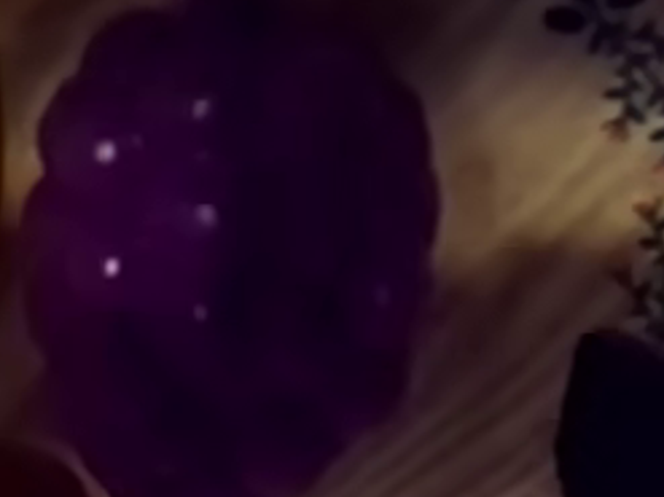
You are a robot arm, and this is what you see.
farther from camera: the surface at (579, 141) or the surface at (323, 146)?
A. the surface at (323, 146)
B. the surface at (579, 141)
B
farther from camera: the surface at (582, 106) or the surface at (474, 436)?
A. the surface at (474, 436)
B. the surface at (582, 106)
A
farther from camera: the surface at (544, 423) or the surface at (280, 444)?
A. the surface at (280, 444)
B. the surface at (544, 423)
B
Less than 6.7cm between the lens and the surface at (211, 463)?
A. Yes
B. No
B
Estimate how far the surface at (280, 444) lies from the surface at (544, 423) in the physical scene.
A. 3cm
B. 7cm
B
